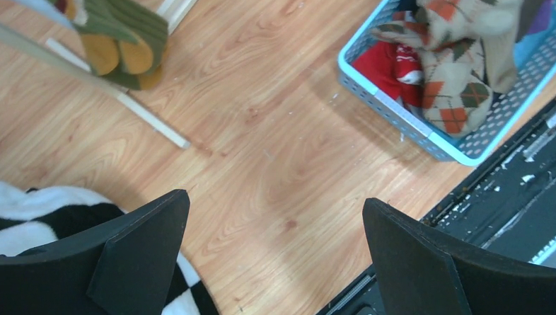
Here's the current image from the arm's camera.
* **distant one of point 111,236, point 532,107:** point 532,107
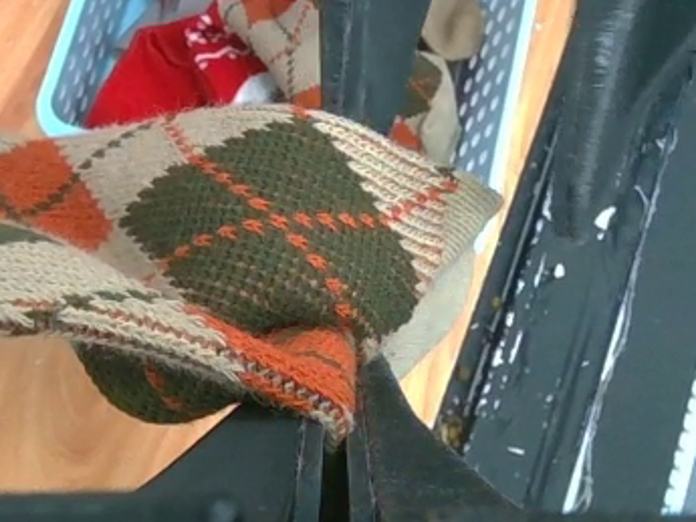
* **distant one of point 267,210, point 487,39:** point 487,39
